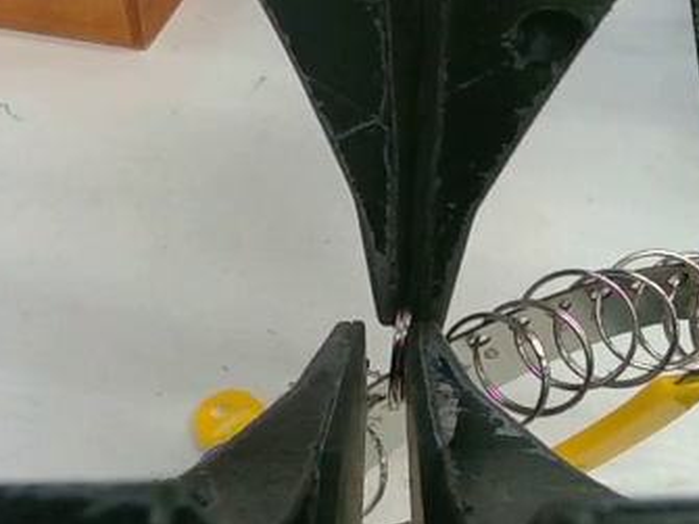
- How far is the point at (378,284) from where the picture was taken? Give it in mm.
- 139 mm
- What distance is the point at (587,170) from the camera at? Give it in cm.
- 34.3 cm
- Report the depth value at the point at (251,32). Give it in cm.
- 40.6 cm
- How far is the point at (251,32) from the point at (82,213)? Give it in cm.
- 13.8 cm
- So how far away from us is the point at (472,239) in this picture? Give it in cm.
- 31.6 cm
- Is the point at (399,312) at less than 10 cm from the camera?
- no
